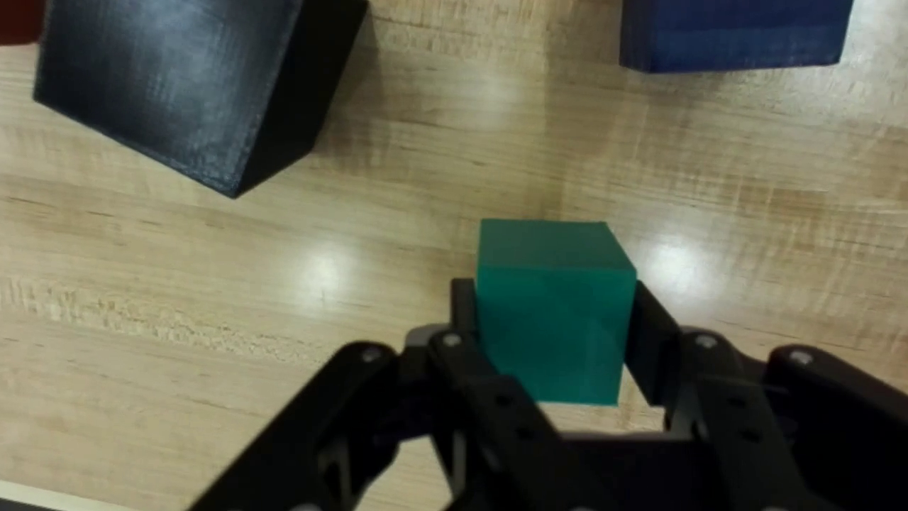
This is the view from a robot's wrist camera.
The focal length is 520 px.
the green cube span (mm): 63
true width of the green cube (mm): 43
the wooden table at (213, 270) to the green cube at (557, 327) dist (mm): 178
